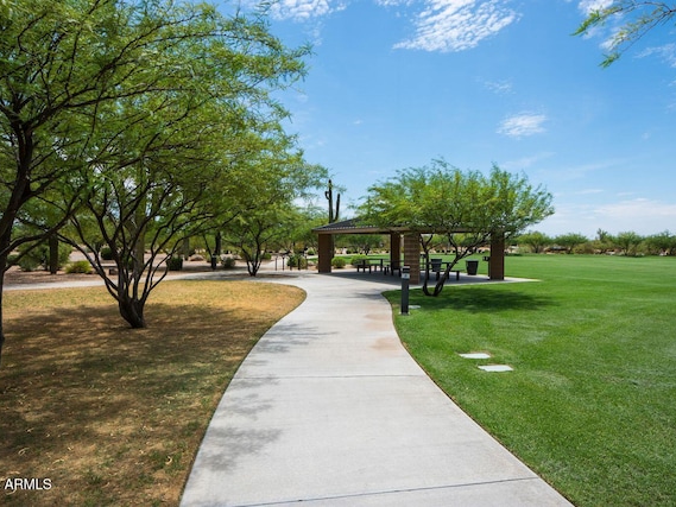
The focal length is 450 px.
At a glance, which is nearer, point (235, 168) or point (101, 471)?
point (101, 471)

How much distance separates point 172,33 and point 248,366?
4.36 m

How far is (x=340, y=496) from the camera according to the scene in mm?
3158

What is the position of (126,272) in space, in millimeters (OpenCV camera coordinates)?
(-4470, 403, 9578)

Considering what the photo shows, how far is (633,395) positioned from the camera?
5.24 m

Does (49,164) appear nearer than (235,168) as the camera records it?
Yes

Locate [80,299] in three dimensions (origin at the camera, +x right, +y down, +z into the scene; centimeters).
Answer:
(-836, 150, 1471)

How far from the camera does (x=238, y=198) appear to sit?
1024cm

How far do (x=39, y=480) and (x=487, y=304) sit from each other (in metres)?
11.7

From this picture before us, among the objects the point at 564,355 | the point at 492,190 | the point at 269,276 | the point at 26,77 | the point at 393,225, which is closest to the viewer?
the point at 26,77

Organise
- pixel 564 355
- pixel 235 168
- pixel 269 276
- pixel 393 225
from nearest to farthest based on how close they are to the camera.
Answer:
pixel 564 355, pixel 235 168, pixel 393 225, pixel 269 276

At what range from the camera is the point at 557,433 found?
4.14 m

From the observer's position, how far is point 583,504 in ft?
10.0

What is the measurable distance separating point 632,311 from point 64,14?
42.4 ft

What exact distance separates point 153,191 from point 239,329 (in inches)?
139

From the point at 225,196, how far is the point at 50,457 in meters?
6.62

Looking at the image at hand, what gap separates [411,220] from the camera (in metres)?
14.4

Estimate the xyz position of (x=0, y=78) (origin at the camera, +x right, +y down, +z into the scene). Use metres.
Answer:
(-2.82, -1.46, 3.80)

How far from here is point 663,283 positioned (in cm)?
1838

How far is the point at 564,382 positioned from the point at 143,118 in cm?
603

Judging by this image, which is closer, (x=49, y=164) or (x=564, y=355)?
(x=49, y=164)

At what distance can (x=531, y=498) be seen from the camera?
3.13 metres

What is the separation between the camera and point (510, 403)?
4954 millimetres
